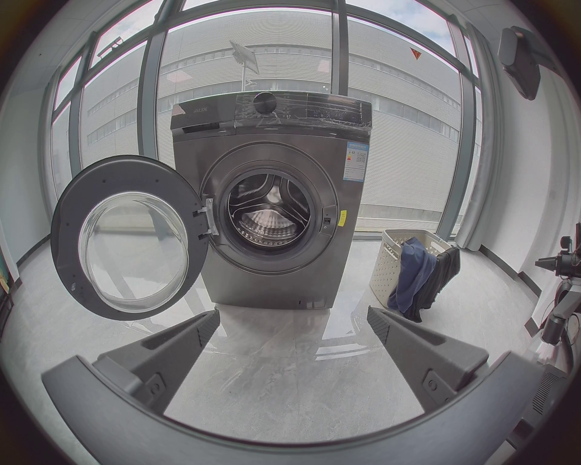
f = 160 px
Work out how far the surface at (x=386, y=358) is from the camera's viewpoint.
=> Approximately 47.2 centimetres
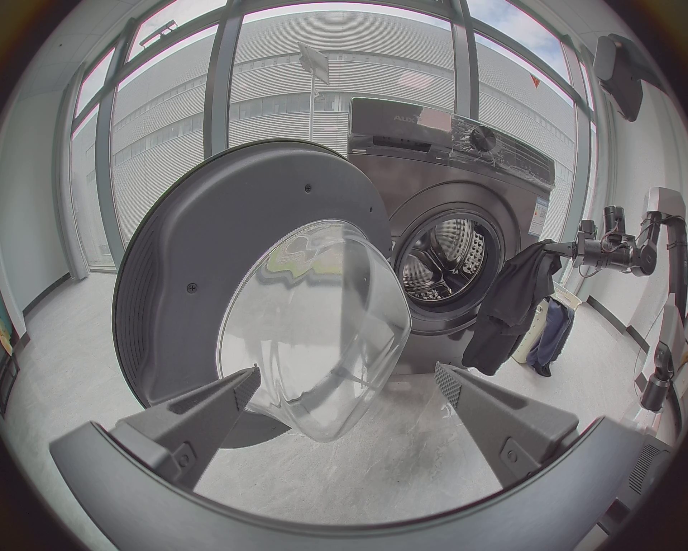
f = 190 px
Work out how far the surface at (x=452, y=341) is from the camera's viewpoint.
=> Approximately 57.5 centimetres
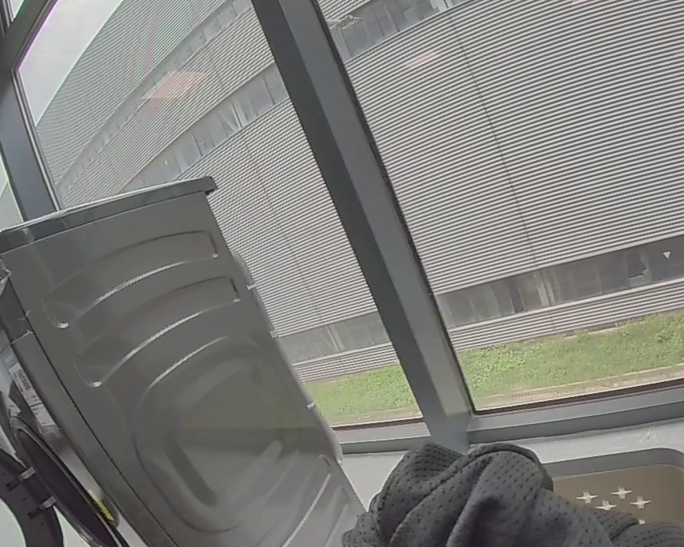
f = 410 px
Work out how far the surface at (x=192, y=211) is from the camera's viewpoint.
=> Approximately 68.6 centimetres
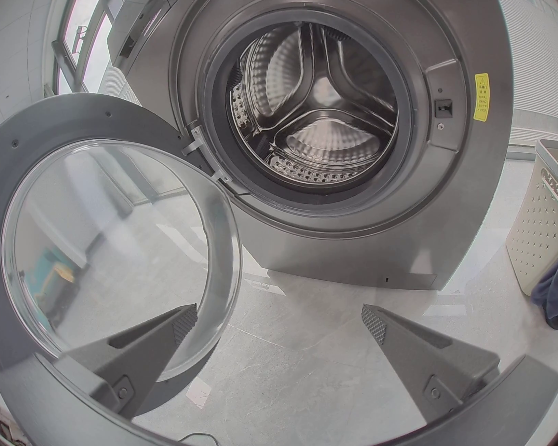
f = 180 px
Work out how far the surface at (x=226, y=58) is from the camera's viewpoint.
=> Approximately 18.0 centimetres
